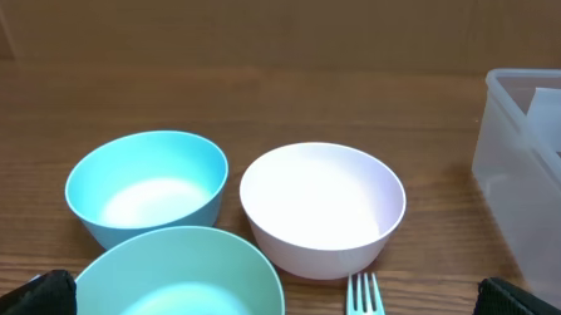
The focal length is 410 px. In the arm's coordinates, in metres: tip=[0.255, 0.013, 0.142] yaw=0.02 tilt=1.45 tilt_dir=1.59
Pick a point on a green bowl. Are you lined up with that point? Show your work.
Green bowl: at (177, 304)
Spot straight below the gripper: below the image
Gap right in the image ≈ -0.061 m
Gap up in the image ≈ 0.102 m
Image right, in the arm's axes = (cos(yaw), sin(yaw)) = (cos(0.02), sin(0.02)) = (1.000, 0.020)
Image up, in the arm's axes = (-sin(yaw), cos(yaw)) = (-0.020, 1.000)
Move = gap right × image right + gap up × image up = -0.061 × (1.000, 0.020) + 0.102 × (-0.020, 1.000) = (-0.063, 0.101) m
Target = tip + move = (0.255, 0.013) + (-0.063, 0.101) = (0.192, 0.114) m
Distance to move = √((-0.063)² + 0.101²) = 0.119 m
Lined up (within 0.02 m)? 0.119 ≥ 0.02, so no
